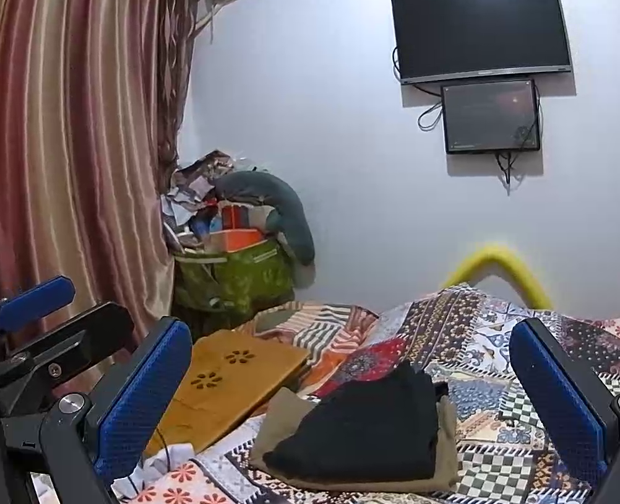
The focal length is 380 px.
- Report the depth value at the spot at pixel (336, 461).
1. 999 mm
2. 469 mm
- 2.
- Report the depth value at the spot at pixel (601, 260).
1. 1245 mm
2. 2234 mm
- 1.
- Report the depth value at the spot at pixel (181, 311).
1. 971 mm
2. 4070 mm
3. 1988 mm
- 3.
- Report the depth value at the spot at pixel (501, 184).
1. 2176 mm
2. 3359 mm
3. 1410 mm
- 3.
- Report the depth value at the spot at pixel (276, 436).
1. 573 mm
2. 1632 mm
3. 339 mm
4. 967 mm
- 1.
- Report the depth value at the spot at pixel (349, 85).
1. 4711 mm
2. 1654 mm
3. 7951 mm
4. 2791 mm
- 2.
